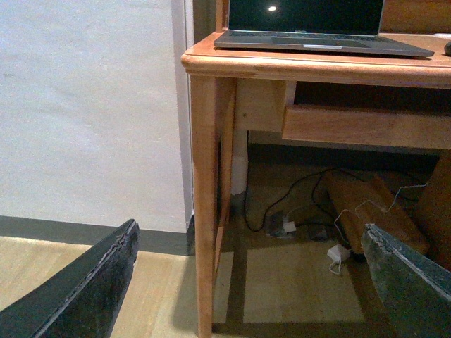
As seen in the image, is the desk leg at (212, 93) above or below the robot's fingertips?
Above.

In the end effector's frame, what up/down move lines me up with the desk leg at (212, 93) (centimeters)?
Down by 3.0 cm.

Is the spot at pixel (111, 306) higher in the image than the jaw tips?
No.

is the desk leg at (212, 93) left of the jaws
Yes.

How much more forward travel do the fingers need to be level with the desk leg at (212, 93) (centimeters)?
31.7 cm.

